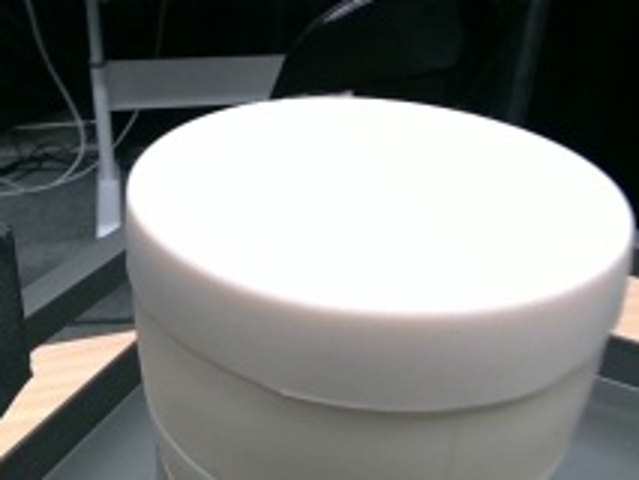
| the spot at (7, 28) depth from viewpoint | 178 cm. |
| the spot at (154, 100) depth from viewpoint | 187 cm. |
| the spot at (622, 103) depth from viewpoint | 125 cm. |
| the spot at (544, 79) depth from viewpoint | 135 cm. |
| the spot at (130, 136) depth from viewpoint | 199 cm. |
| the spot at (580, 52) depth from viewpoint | 128 cm. |
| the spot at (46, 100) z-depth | 195 cm. |
